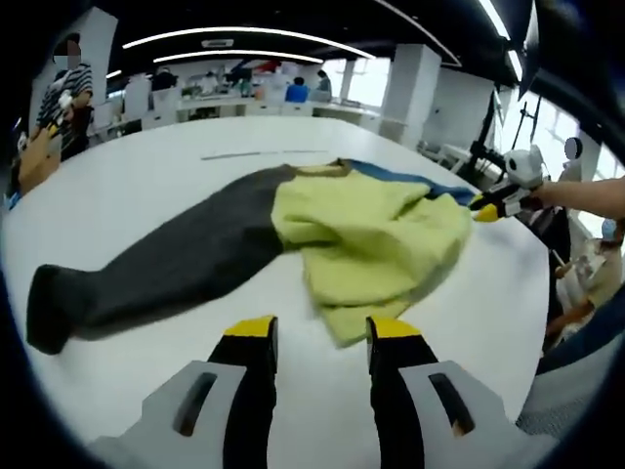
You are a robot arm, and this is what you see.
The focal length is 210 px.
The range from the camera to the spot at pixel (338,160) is 0.38 metres.
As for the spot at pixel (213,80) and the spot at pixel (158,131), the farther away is the spot at pixel (213,80).
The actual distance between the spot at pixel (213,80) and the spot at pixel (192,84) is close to 0.60 metres.
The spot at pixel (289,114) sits 2.11 metres from the camera.
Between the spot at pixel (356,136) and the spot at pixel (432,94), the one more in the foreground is the spot at pixel (356,136).
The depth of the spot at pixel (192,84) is 3.74 metres.
